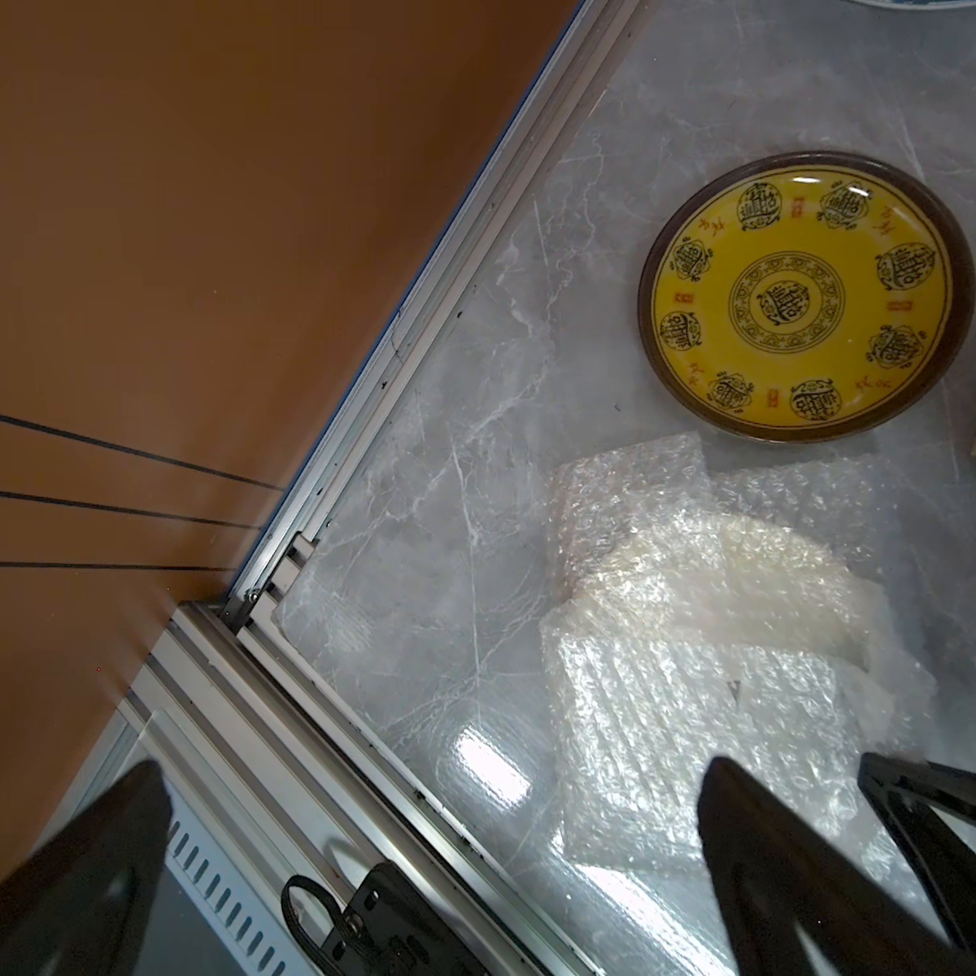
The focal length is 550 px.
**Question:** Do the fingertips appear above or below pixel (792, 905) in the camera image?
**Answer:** The fingertips appear above pixel (792, 905) in the camera image.

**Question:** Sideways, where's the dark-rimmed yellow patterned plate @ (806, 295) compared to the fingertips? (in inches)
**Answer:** 7.8 inches right or so.

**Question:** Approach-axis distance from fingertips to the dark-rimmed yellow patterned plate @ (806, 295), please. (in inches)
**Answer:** Approximately 9.4 inches.

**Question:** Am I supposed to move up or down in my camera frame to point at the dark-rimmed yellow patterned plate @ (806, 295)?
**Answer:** It has to go up to point at the dark-rimmed yellow patterned plate @ (806, 295).

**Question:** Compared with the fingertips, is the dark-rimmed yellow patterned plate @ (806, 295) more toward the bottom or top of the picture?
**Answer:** The dark-rimmed yellow patterned plate @ (806, 295) is nearer the top of the picture than the fingertips.

